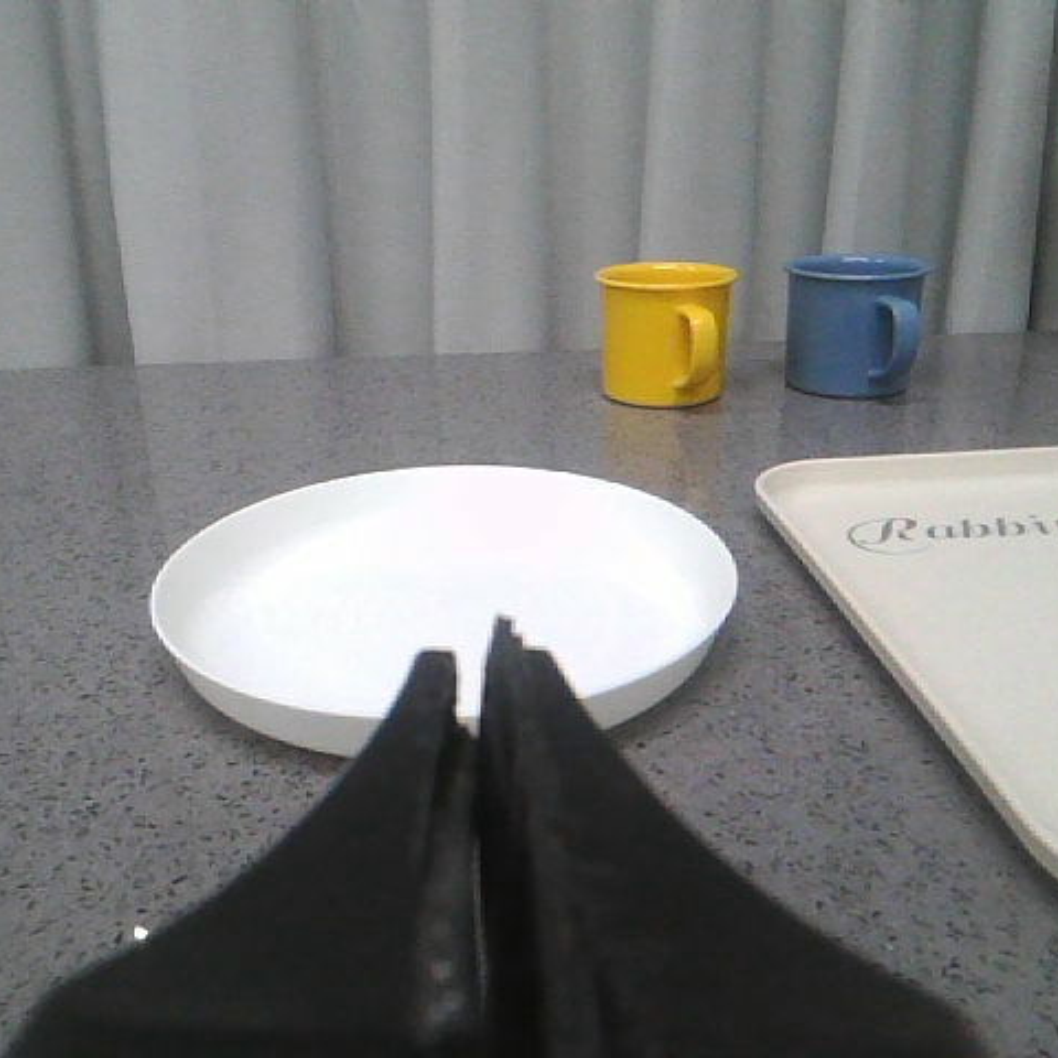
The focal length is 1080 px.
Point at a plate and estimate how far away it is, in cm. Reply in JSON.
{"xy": [446, 578], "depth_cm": 39.3}
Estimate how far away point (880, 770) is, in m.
0.275
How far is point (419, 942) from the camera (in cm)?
6.6
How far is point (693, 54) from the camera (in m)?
0.671
